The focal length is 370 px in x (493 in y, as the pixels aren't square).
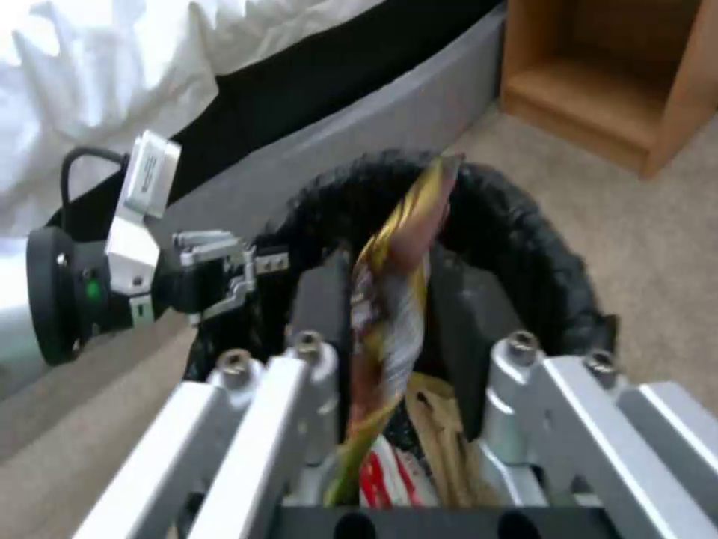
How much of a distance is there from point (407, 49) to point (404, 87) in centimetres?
6.8

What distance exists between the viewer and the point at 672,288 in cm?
63.4

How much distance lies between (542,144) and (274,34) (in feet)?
2.219

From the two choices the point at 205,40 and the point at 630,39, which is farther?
the point at 630,39

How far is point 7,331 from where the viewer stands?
0.219 metres

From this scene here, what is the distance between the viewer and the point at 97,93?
1.640 ft

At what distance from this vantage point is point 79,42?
47.8 centimetres

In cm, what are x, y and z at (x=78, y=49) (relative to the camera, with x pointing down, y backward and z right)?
(-21.8, -47.9, -37.2)

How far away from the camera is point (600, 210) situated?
76.3 centimetres

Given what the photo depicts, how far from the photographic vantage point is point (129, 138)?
0.547 m

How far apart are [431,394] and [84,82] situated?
54.7cm

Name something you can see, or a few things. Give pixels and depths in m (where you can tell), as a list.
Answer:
- wrapper [396,278]
- red-and-white packet [386,480]: 0.382 m
- brown paper bag [441,434]: 0.396 m

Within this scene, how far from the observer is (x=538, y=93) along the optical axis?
3.073ft

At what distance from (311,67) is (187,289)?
56.1 cm

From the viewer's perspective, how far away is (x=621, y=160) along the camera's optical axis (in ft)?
2.697

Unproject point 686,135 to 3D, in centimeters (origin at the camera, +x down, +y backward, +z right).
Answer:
(-22.5, -81.6, 73.1)

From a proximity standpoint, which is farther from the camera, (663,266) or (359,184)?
(663,266)

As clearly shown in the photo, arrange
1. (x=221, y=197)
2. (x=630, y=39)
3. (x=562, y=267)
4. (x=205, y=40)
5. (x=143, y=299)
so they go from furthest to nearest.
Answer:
(x=630, y=39) > (x=221, y=197) > (x=205, y=40) > (x=143, y=299) > (x=562, y=267)
